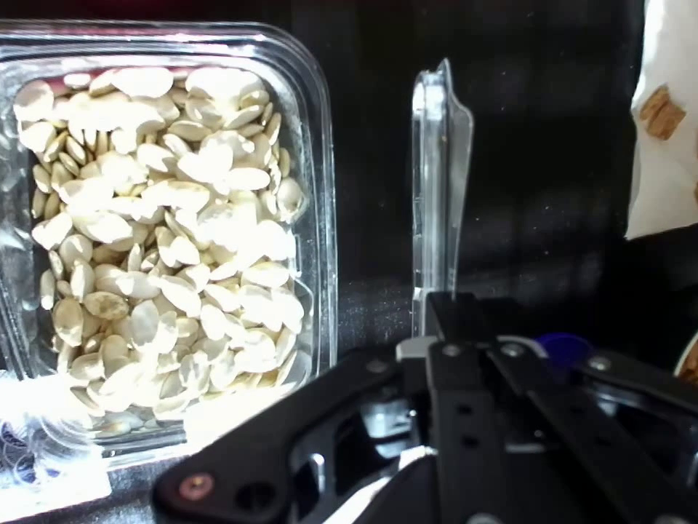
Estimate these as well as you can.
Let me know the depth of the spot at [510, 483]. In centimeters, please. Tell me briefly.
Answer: The z-distance from the camera to the spot at [510, 483] is 7.7 cm.
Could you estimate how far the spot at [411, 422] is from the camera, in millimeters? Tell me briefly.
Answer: Measured from the camera, the spot at [411, 422] is 124 mm away.
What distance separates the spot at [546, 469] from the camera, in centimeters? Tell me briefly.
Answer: Along the camera's viewing axis, the spot at [546, 469] is 9.1 cm out.
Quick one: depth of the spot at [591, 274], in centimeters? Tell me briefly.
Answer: The z-distance from the camera to the spot at [591, 274] is 37.6 cm.
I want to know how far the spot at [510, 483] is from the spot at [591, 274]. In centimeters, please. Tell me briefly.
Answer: Between the spot at [510, 483] and the spot at [591, 274], the distance is 33.4 cm.
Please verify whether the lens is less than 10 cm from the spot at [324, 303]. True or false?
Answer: false
